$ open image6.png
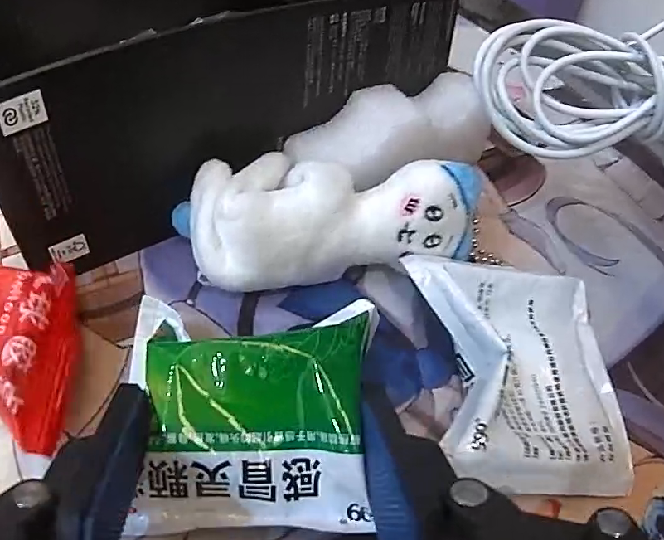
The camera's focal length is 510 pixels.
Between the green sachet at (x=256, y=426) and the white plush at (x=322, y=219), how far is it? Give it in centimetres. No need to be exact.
6 cm
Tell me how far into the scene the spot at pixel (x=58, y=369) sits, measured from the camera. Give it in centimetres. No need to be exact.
11 cm
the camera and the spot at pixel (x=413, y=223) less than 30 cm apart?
yes
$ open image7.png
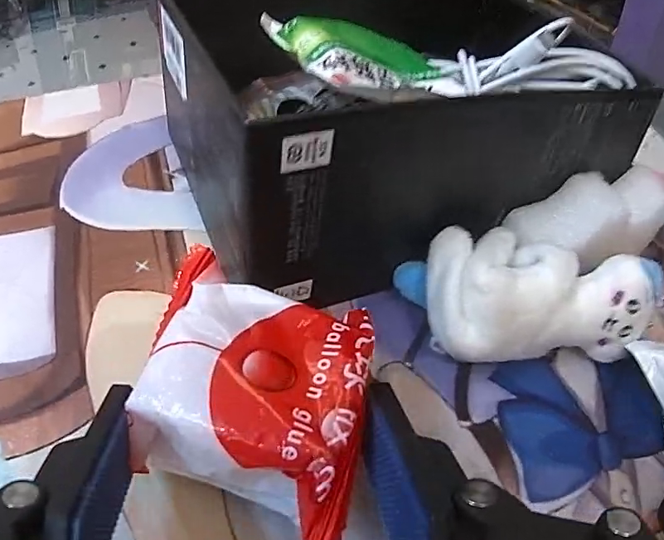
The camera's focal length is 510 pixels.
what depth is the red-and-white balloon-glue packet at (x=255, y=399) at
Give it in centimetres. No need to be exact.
10 cm
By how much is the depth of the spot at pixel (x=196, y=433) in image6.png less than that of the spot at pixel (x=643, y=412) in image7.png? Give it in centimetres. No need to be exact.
5 cm
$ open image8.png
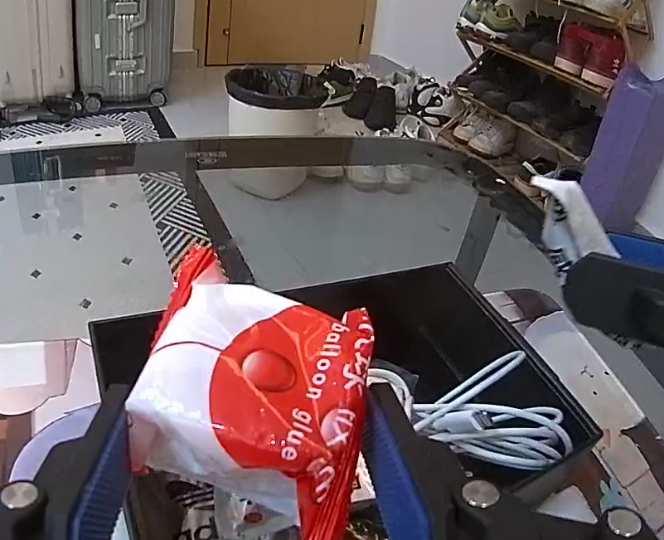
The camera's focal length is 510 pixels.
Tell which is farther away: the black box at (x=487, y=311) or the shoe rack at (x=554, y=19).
the shoe rack
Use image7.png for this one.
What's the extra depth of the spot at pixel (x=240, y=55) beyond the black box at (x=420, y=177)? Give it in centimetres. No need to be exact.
7 cm
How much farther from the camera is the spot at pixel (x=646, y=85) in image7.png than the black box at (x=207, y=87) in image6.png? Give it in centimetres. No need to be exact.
3 cm
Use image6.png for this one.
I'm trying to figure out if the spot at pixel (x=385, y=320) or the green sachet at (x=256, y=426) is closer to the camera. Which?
the green sachet at (x=256, y=426)
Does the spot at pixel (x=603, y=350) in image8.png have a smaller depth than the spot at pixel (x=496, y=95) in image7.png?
no
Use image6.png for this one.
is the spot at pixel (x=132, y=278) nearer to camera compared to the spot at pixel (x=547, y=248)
yes
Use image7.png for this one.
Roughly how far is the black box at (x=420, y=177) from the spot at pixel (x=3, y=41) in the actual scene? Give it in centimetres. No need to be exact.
36 cm
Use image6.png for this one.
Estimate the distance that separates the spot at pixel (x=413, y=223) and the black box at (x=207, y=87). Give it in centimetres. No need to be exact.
7 cm
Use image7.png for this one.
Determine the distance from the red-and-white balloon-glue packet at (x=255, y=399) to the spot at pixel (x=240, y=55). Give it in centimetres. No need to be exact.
16 cm
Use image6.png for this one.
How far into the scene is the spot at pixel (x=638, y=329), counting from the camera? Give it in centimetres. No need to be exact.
17 cm
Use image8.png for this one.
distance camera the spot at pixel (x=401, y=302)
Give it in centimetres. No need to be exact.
25 cm
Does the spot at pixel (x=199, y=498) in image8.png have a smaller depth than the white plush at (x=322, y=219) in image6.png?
no
